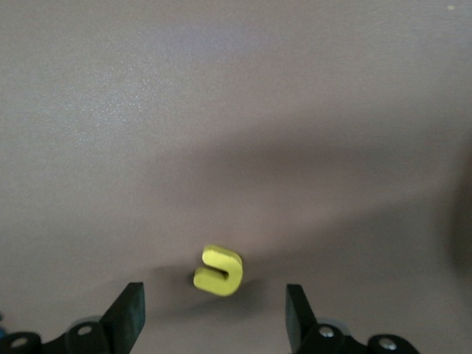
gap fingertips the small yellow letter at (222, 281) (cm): 0.9
